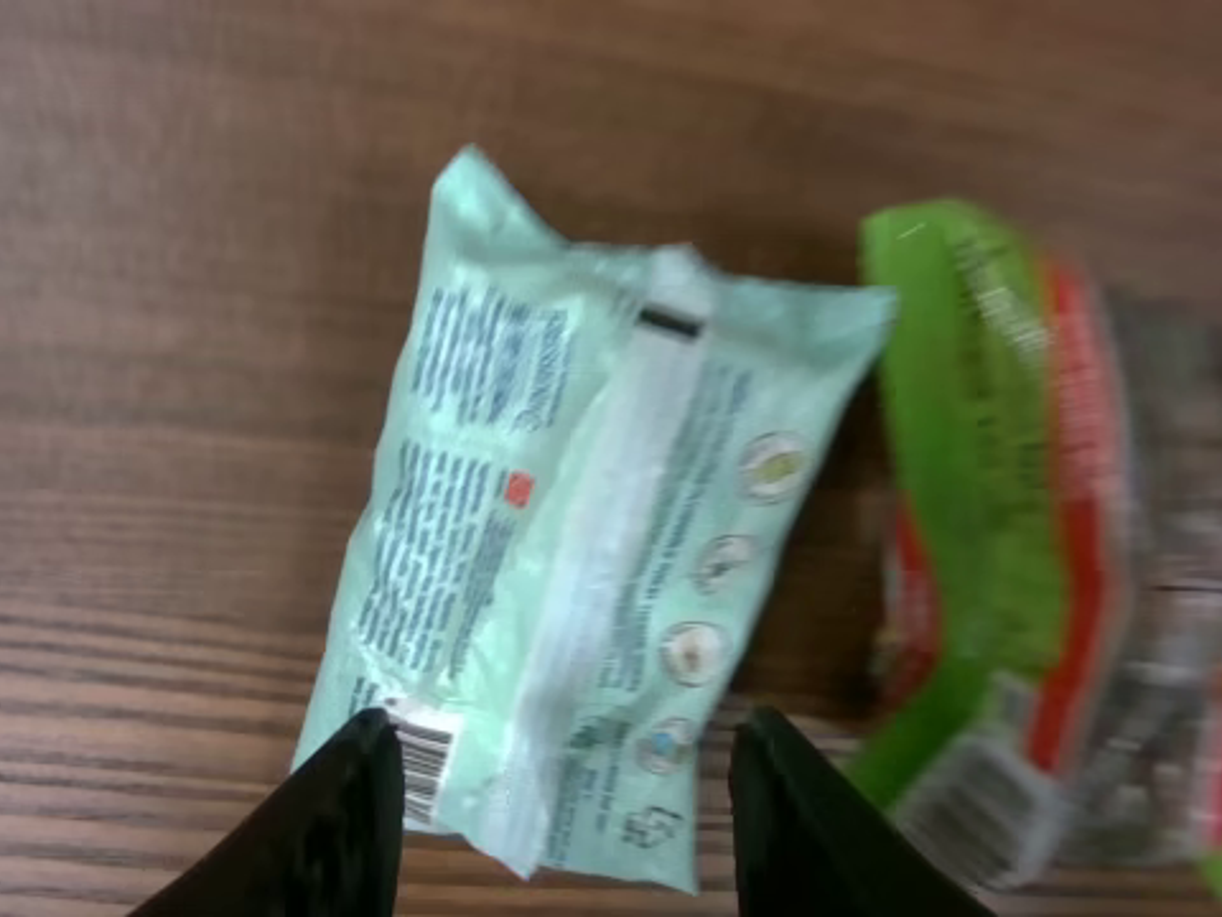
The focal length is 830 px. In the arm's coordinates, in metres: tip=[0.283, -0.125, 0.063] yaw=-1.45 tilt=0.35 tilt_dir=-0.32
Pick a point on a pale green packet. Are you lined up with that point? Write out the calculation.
Pale green packet: pixel (625, 383)
Going straight down, the gripper lands at: (527, 627)
Error right in the picture ~ 0.016 m
Error up in the picture ~ 0.040 m
Picture right, in the arm's axes = (cos(yaw), sin(yaw)) = (cos(-1.45), sin(-1.45)) = (0.121, -0.993)
Picture up, in the arm's axes = (-sin(yaw), cos(yaw)) = (0.993, 0.121)
Move = error right * picture right + error up * picture up = 0.016 * (0.121, -0.993) + 0.040 * (0.993, 0.121) = (0.042, -0.011) m
New position = tip + move = (0.283, -0.125) + (0.042, -0.011) = (0.325, -0.136) m
Length of the move = sqrt(0.042**2 + (-0.011)**2) = 0.043 m
Lined up (within 0.02 m)? 0.043 >= 0.02, so no
